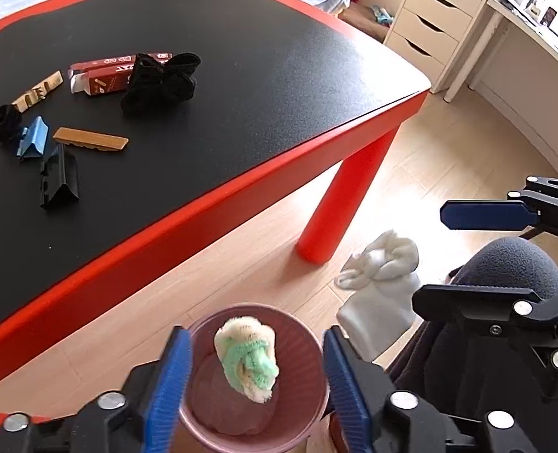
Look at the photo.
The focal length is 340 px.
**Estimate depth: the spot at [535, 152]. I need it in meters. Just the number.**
1.533

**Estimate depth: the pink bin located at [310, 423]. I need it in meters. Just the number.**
0.373

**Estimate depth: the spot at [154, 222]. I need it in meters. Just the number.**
0.184

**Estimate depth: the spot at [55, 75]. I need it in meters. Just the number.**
0.230

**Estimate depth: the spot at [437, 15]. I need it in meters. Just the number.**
1.184

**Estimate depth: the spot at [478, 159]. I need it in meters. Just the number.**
1.225

